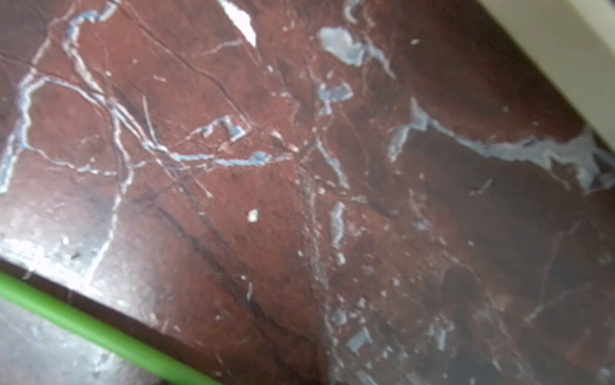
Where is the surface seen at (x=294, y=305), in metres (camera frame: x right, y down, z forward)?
(-0.005, 0.029, 0.099)

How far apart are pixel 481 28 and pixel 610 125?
0.125ft

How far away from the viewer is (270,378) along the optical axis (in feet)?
0.324

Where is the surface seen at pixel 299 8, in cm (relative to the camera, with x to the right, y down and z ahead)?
(-0.3, -4.4, 9.4)

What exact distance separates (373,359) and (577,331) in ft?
0.200

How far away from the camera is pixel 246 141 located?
3.66 inches

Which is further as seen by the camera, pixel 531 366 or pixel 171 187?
pixel 531 366

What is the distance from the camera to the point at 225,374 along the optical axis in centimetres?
9.6

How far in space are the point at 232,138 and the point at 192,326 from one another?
0.049 metres

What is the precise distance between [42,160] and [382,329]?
3.98 inches

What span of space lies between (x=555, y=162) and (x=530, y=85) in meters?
0.021

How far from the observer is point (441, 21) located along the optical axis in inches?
4.04

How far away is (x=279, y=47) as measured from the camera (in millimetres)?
93

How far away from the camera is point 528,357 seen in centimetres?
11.6

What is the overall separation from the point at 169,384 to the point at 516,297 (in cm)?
9.9

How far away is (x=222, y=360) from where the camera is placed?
0.313 feet

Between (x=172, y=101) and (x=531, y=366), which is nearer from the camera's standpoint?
(x=172, y=101)

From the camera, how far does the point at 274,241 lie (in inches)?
3.80

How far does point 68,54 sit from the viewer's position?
81 millimetres

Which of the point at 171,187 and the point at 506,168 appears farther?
the point at 506,168

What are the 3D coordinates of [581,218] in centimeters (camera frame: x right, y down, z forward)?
(7.6, 0.7, 11.6)
